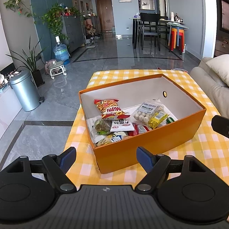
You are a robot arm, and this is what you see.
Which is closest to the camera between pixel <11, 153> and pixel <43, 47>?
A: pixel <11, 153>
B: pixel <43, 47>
A
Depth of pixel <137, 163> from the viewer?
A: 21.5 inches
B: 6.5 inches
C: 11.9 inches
C
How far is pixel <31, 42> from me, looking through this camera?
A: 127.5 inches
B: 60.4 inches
B
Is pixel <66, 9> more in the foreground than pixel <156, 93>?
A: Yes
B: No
B
